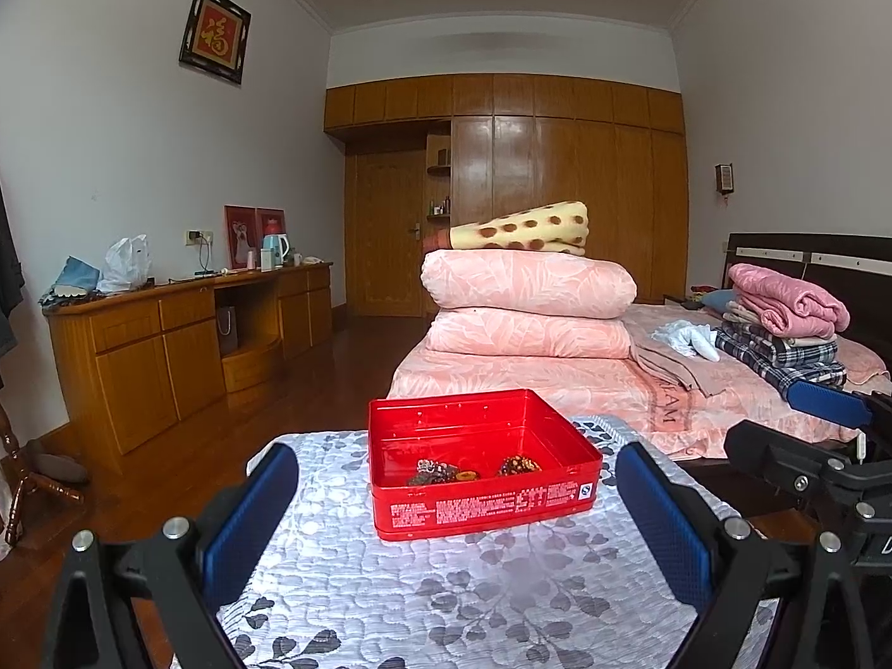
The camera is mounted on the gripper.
the pink cover at (506, 279)_width:
180 mm
the pink cover at (506, 279) longest dimension:
648 mm
farther of the pink cover at (506, 279) and the white-grey leaf-pattern cloth at (537, 633):
the pink cover
the red box at (485, 427) to the pink cover at (506, 279) dist:
608 mm
